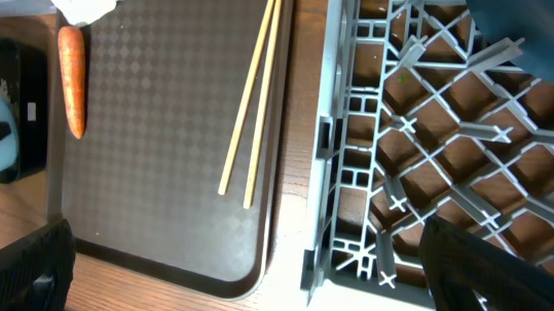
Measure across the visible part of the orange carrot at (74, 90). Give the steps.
Physical span ≈ 13.5 cm
Edge pixels: (69, 27), (79, 138)
Span in pixels = √((79 − 69)² + (138 − 27)²) = 111 px
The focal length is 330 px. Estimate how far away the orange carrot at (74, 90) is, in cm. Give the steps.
Depth = focal length × physical span / span in pixels = 330 × 13.5 / 111 = 40.1 cm
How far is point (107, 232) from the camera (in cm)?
41.6
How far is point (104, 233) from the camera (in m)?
0.418
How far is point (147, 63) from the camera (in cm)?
38.8
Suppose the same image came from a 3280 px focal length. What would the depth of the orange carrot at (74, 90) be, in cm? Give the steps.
Depth = focal length × physical span / span in pixels = 3280 × 13.5 / 111 = 398.9 cm
